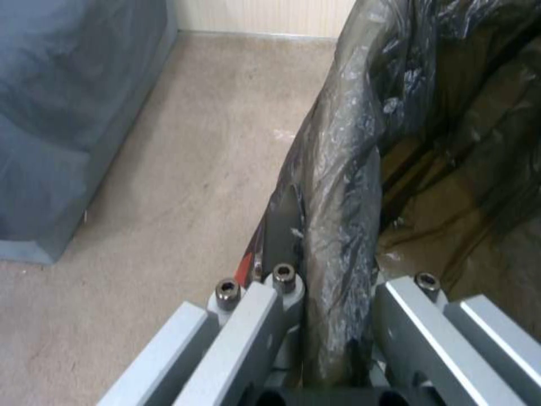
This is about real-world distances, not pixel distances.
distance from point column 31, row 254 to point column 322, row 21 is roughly 38.0 inches
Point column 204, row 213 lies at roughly 24.4 inches from the camera.
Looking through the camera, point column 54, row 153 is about 17.2 inches away.
